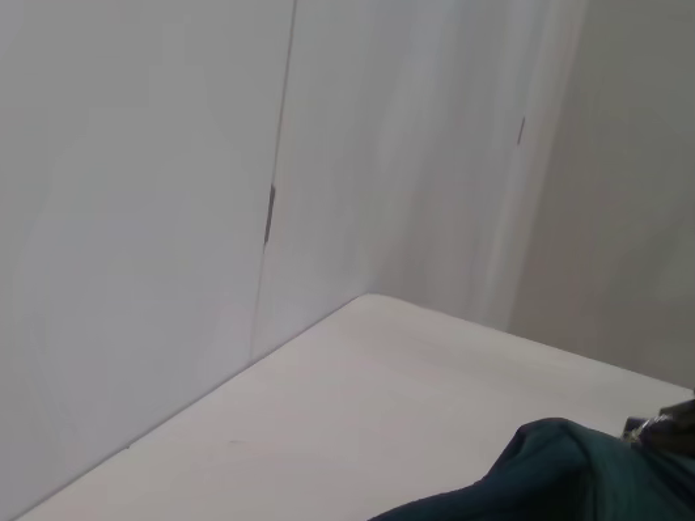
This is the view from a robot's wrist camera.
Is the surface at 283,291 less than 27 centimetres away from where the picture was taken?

nope

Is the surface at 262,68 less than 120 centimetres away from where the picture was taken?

yep

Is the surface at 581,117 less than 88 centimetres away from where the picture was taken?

nope

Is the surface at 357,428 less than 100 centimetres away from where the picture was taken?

yep

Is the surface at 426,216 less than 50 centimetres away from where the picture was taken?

nope

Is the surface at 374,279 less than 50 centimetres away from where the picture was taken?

nope

